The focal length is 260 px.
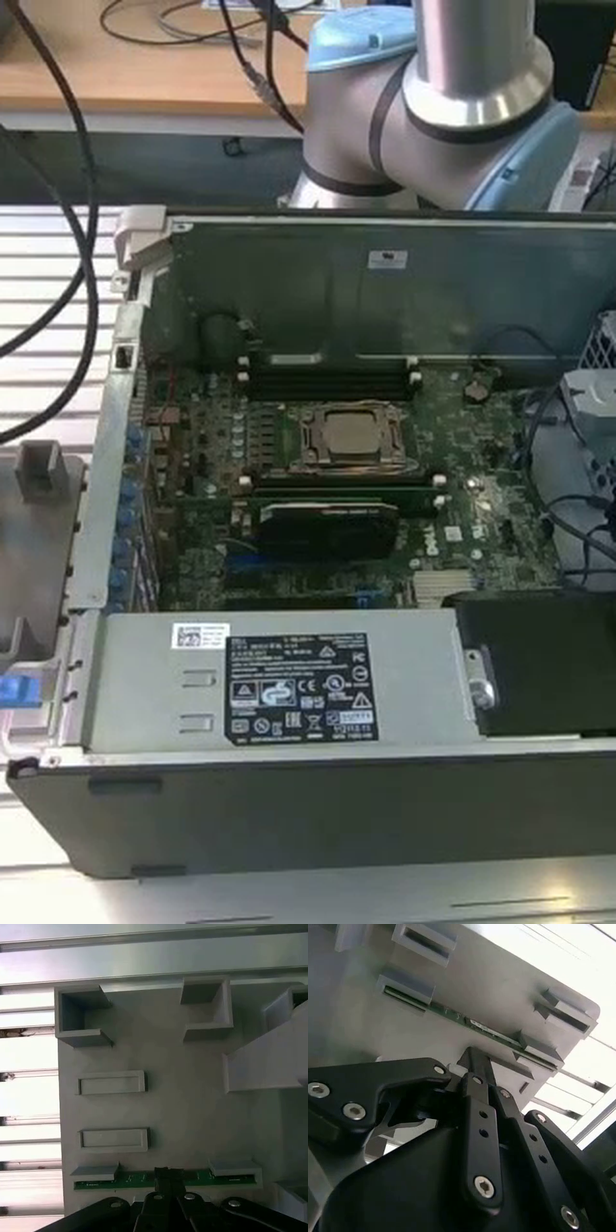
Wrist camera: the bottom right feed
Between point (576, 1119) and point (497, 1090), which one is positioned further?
point (576, 1119)

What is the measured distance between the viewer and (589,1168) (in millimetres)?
99

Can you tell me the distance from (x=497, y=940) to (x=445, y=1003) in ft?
0.181

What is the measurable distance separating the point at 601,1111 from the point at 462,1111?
0.718 feet

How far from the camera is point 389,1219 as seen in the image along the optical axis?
0.054 m

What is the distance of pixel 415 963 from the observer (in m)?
0.173

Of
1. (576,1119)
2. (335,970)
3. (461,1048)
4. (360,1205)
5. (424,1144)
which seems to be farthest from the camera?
(576,1119)

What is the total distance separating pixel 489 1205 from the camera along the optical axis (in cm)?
6.1

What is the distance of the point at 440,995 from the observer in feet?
0.608

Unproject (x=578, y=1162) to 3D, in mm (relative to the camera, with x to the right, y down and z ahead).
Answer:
(46, 34, 101)

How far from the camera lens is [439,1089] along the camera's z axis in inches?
4.71

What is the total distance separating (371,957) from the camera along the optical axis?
17.0 centimetres

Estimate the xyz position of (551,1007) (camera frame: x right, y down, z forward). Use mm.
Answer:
(65, -51, 186)

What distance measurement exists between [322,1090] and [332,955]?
0.448ft

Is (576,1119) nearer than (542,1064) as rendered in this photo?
No

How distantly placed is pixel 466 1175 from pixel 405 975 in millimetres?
153

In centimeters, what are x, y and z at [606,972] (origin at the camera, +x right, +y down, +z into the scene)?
(10.7, -7.8, 18.7)

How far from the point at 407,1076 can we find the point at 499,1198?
5.9cm

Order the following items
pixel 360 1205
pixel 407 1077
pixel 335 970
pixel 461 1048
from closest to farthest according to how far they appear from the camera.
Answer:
pixel 360 1205
pixel 407 1077
pixel 335 970
pixel 461 1048

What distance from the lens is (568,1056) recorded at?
0.226 meters

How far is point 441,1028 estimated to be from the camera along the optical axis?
19.9 centimetres

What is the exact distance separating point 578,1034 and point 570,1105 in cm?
10.2
